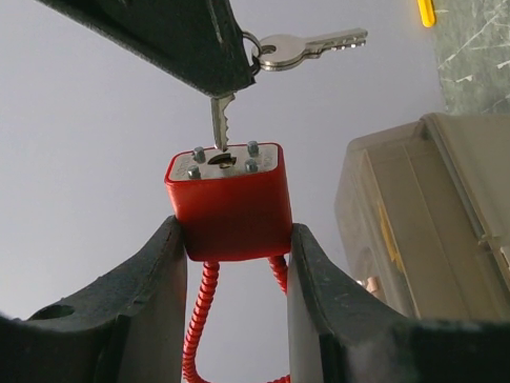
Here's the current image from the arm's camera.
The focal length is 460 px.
Tell me the width of the red lock located at [226, 186] in the real world. Round it. Tell me briefly.
=> 3cm
Where along the depth axis is the small key located at [288, 49], counting from the camera? Round it. Tell me briefly.
=> Its depth is about 13cm.
